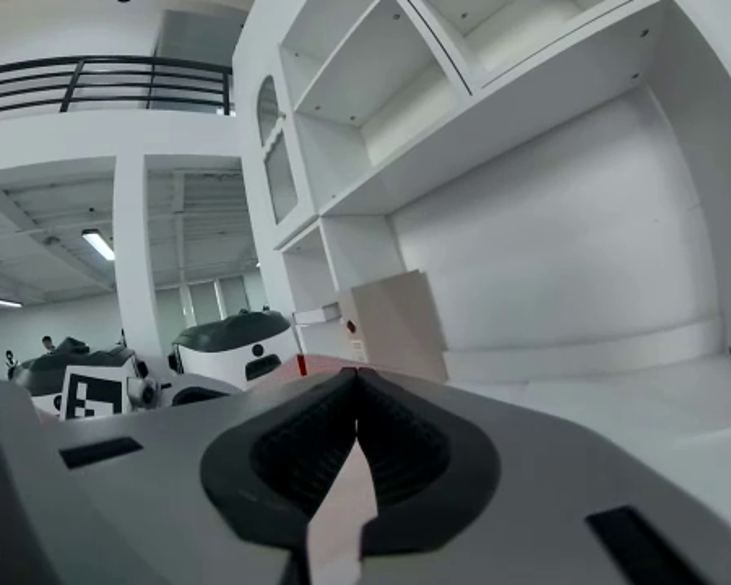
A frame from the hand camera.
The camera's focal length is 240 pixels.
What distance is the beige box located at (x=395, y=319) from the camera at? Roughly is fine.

57 cm

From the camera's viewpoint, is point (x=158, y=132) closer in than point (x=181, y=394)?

no

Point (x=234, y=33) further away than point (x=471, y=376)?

yes

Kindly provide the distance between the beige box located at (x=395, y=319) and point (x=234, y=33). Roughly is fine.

419 cm

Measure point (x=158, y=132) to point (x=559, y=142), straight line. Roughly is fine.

237 cm

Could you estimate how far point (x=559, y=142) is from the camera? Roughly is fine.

34 cm

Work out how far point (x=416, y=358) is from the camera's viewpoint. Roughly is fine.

60 cm

